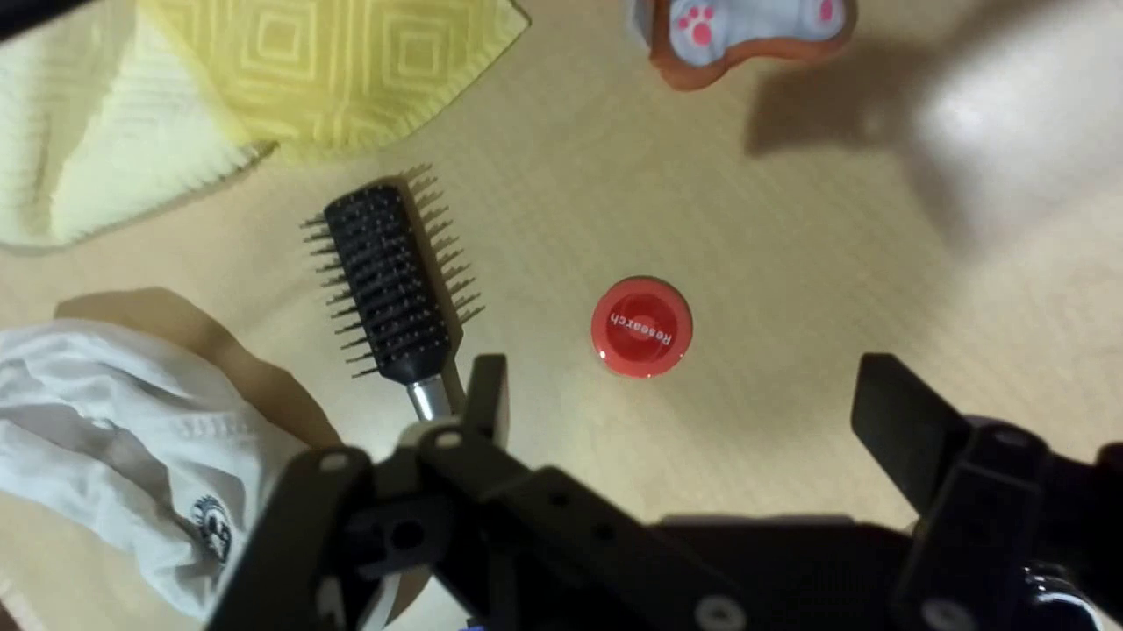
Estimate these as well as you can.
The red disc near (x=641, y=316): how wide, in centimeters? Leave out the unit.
6

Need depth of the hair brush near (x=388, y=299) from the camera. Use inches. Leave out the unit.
14

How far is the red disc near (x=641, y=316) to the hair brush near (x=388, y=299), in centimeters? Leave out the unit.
14

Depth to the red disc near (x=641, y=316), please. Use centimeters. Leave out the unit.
36

